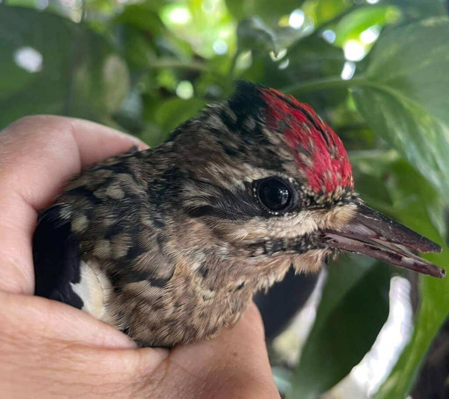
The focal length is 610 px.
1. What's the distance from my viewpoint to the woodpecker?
Close to 11.6 centimeters.
